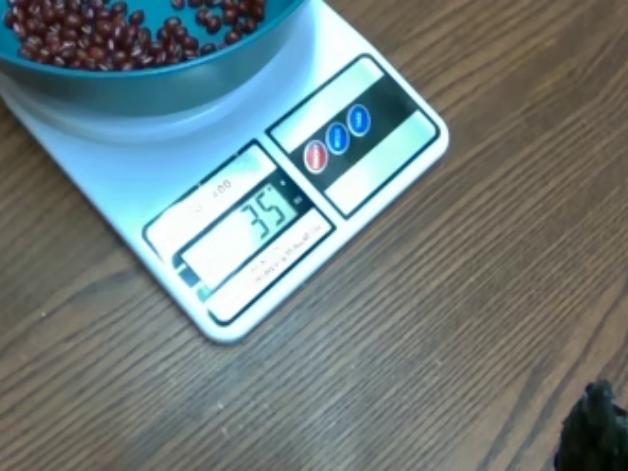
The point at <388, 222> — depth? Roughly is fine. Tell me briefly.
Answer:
The distance from the camera to the point at <388, 222> is 0.30 meters.
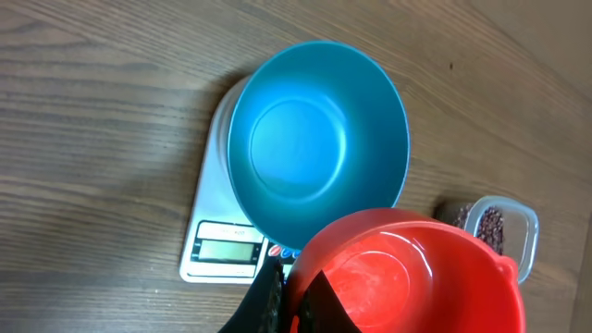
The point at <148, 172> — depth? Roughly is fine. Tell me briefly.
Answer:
The distance from the camera to the point at <148, 172> is 0.27 meters.
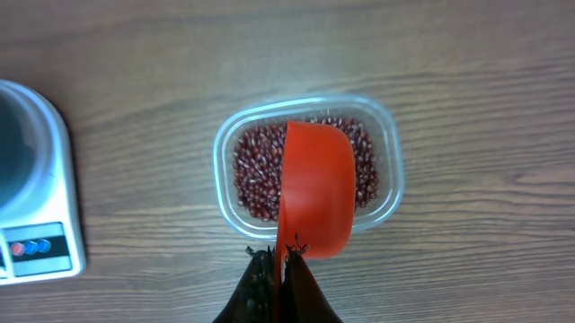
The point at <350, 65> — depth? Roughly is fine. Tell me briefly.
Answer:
The distance from the camera to the point at <350, 65> is 0.32 meters.
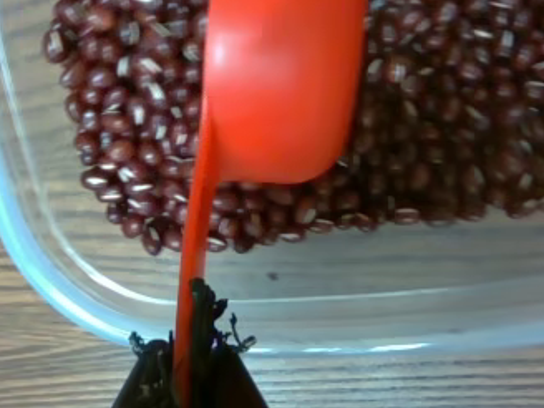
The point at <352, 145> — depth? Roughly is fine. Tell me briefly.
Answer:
The distance from the camera to the point at <352, 145> is 0.15 meters.
